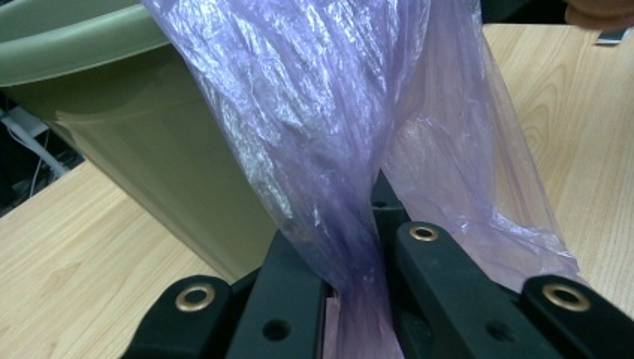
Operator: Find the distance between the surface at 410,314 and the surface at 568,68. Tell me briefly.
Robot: My estimate is 15.3 in.
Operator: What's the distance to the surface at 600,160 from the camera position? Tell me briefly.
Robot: It's roughly 10.0 in from the lens.
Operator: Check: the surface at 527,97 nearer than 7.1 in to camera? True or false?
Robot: false
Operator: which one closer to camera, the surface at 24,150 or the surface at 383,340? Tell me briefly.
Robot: Going with the surface at 383,340.
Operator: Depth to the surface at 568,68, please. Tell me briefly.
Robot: Close to 13.3 in.
